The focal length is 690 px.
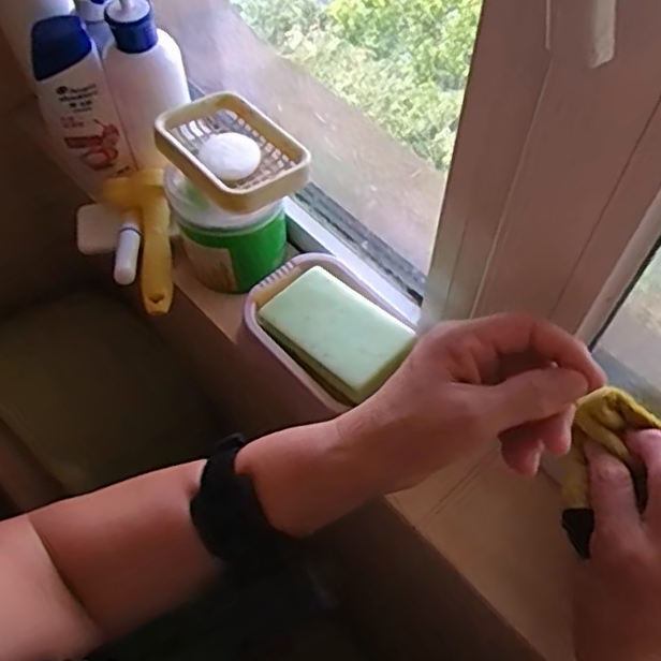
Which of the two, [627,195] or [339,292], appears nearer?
[627,195]

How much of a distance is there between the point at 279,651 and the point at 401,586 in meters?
0.26

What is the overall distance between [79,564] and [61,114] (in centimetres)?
39.8

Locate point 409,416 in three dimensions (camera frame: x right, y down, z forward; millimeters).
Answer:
(39, 43, 343)

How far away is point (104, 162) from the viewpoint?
64.5 cm

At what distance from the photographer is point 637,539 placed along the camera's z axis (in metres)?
0.39

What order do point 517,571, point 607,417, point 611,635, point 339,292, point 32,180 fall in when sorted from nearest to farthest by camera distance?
point 611,635, point 607,417, point 517,571, point 339,292, point 32,180

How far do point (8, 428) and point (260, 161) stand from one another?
0.49m

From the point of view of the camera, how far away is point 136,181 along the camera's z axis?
610 millimetres

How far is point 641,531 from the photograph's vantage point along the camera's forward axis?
0.39m

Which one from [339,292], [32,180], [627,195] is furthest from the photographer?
[32,180]

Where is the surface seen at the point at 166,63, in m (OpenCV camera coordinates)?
(-0.136, -0.222, 0.575)

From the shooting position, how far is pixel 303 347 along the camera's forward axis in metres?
0.52

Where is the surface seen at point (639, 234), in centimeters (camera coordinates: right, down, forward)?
(14.4, -4.5, 32.2)

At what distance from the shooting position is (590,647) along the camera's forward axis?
39.0 cm

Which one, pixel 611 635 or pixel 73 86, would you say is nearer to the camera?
pixel 611 635

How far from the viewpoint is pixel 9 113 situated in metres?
0.71

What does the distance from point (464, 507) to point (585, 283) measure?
218 mm

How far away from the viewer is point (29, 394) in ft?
2.70

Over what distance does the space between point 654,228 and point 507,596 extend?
0.28 metres

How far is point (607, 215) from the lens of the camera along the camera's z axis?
32.4 cm

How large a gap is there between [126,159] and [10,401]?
0.35 meters

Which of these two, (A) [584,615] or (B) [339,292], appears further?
(B) [339,292]
